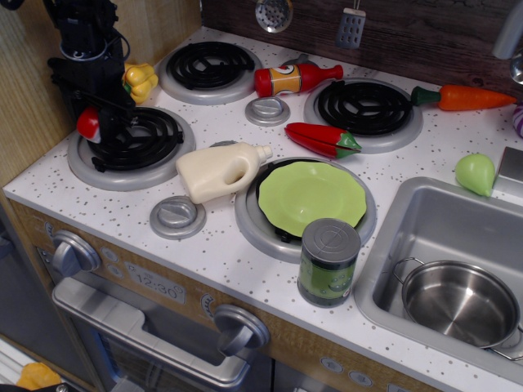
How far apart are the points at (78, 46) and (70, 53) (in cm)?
1.1
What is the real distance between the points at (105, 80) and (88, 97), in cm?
3.1
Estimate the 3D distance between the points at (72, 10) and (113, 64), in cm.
6.8
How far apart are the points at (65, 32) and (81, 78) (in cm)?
5.2
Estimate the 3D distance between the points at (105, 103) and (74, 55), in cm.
6.6
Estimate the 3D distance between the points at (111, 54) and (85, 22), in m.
0.05
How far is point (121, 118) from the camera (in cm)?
48.4
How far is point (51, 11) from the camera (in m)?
0.41
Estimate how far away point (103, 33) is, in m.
0.42
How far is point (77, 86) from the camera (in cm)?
47.1
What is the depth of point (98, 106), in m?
0.49
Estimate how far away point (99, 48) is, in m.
0.44
